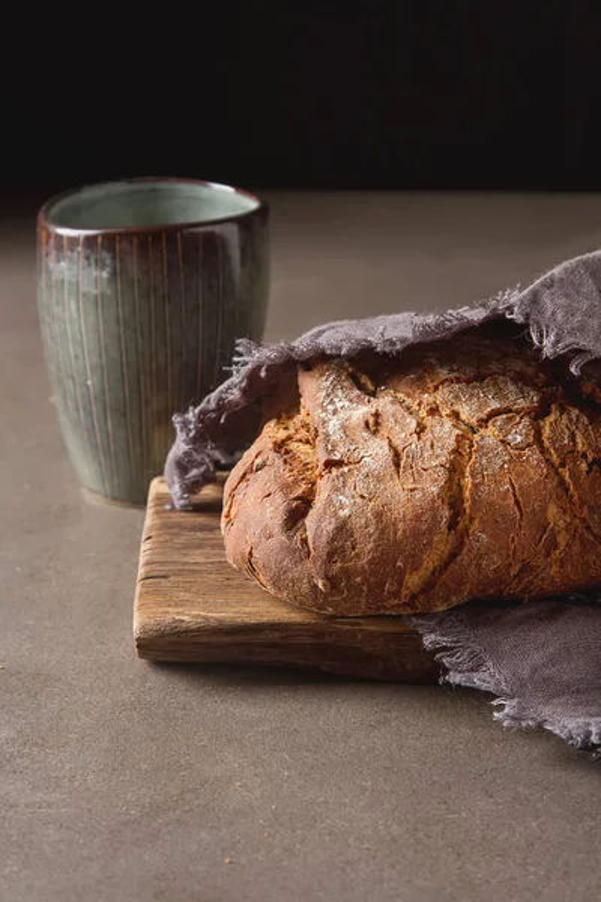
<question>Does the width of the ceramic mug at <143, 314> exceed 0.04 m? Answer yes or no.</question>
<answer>Yes.</answer>
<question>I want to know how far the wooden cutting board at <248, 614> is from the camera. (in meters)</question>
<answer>0.578</answer>
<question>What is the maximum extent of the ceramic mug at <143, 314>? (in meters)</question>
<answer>0.115</answer>
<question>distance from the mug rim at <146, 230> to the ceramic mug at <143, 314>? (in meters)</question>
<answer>0.030</answer>
